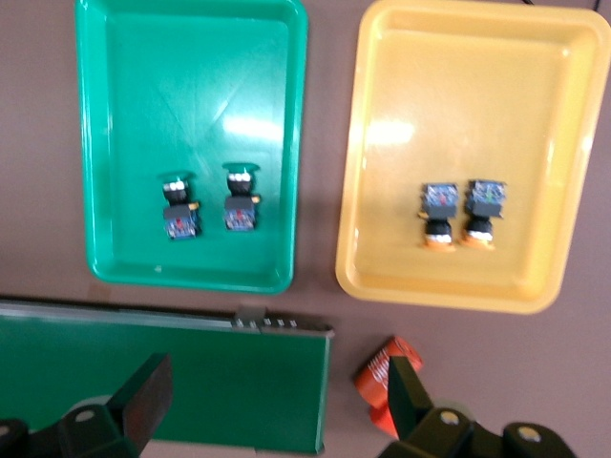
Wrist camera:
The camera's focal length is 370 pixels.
What's the sideways correction so the jaws line up with the long dark-green conveyor belt @ (239,386)?
a. right by 7 cm b. left by 7 cm
b.
Forward distance along the gripper's axis, fingertips to the long dark-green conveyor belt @ (239,386)?
a. 38 cm b. 25 cm
b.
